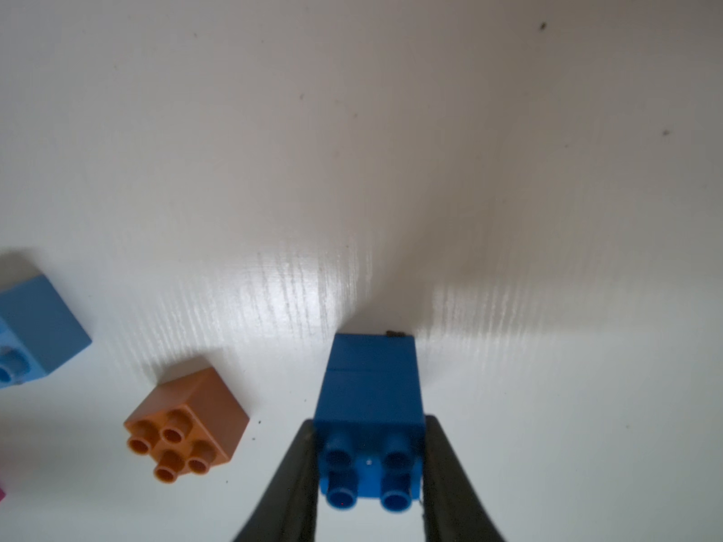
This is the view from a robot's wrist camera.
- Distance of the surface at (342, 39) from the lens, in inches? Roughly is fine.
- about 3 inches
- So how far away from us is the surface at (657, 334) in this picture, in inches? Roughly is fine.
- about 5 inches
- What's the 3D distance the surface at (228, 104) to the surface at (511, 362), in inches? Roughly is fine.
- about 5 inches
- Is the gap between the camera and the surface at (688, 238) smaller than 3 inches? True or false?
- false
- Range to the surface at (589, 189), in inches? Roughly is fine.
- about 4 inches
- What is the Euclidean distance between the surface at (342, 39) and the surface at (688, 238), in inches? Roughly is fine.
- about 5 inches
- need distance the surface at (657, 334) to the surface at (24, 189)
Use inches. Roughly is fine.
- about 9 inches
